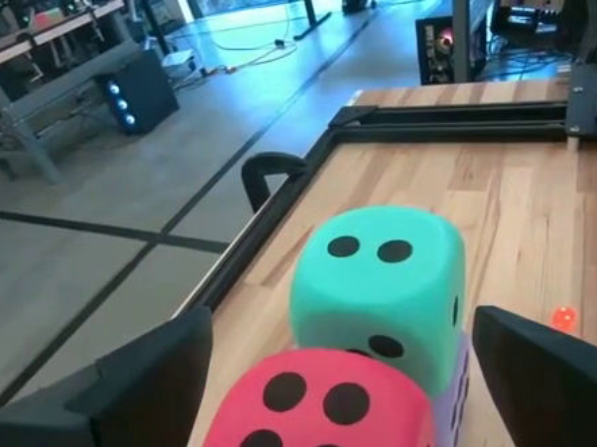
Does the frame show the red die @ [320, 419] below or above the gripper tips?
Below.
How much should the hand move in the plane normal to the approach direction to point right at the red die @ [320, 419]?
Left 0.6 centimetres; down 5.8 centimetres.
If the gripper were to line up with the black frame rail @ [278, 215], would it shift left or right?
Left.
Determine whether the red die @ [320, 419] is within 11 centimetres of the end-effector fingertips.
Yes.
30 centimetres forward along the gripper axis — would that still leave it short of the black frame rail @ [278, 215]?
Yes.
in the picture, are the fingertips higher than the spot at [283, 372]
Yes.
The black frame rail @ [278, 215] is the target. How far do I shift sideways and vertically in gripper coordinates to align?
Left 4.9 centimetres; down 9.4 centimetres.
